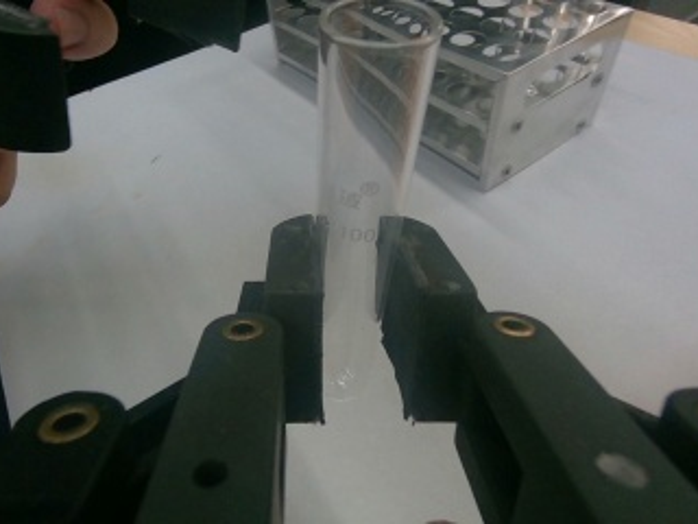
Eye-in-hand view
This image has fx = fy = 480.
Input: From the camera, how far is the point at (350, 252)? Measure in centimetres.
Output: 8.4 centimetres
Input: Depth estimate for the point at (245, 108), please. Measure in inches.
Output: 14.8 inches
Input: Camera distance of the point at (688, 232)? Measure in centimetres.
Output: 25.6 centimetres
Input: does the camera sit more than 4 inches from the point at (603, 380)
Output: yes
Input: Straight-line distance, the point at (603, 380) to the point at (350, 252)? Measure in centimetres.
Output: 16.9 centimetres
